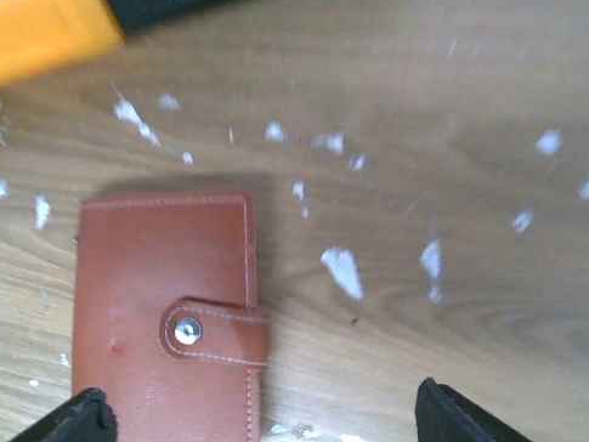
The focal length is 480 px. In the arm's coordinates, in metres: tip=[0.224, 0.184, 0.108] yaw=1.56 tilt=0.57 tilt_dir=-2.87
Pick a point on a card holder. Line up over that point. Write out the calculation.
Card holder: pixel (171, 333)
Going straight down, the gripper lands at: (310, 353)
Error right in the image ≈ -0.050 m
Error up in the image ≈ 0.009 m
Image right, in the arm's axes = (cos(yaw), sin(yaw)) = (cos(1.56), sin(1.56)) = (0.011, 1.000)
Image up, in the arm's axes = (-sin(yaw), cos(yaw)) = (-1.000, 0.011)
Move = error right · image right + error up · image up = -0.050 · (0.011, 1.000) + 0.009 · (-1.000, 0.011) = (-0.010, -0.050) m
New position = tip + move = (0.224, 0.184) + (-0.010, -0.050) = (0.214, 0.134) m
Length of the move = √((-0.010)² + (-0.050)²) = 0.051 m
Lined up to begin with (within 0.02 m)? 0.051 ≥ 0.02, so no
